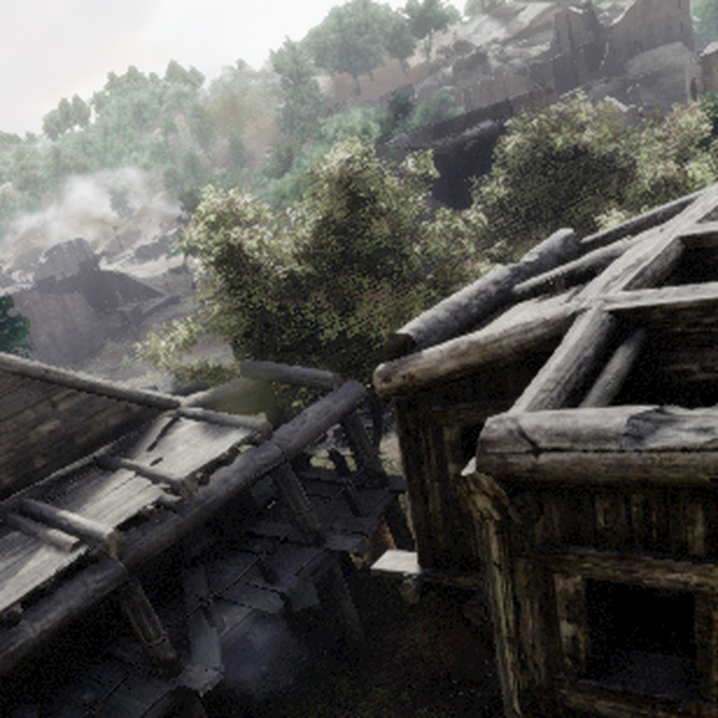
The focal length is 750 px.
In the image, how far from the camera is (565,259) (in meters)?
11.5

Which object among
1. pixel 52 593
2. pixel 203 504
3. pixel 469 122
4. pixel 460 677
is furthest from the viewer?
pixel 469 122

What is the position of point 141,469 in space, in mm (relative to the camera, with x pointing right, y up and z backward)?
(-3819, -1923, -12534)

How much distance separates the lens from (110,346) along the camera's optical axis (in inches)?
2195

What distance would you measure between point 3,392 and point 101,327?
48.2 meters

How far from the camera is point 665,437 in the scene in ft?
16.1

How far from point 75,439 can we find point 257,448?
3.36 m

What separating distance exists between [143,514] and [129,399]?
3155 millimetres

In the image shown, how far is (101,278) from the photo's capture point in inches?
2681

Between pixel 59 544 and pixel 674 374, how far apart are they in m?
8.47

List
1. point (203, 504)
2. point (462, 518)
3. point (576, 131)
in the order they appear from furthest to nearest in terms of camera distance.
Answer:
1. point (576, 131)
2. point (203, 504)
3. point (462, 518)

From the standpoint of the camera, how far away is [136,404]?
46.6 ft

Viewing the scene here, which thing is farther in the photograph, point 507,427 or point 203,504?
point 203,504

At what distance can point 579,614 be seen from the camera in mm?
5532

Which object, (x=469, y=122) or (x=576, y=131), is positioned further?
(x=469, y=122)

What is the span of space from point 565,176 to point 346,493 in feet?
40.5

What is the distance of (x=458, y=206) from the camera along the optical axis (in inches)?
1634

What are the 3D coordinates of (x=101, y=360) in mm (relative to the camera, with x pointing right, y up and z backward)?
(-19257, -112, -54366)

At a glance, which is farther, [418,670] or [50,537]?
[418,670]

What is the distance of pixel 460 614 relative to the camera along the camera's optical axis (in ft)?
30.6

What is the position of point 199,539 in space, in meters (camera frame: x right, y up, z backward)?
(-3.50, -3.95, -15.63)

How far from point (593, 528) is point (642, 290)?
2.72 m

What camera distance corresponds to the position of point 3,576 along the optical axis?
9.96 metres
